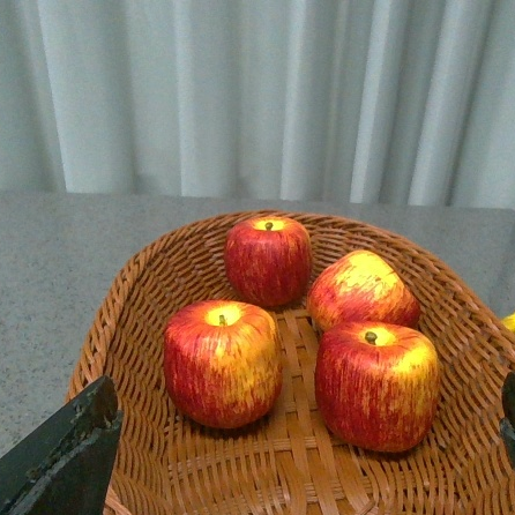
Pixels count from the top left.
- the apple at (x=377, y=386) measured width: 6 cm
- the apple at (x=377, y=386) camera distance: 23 cm
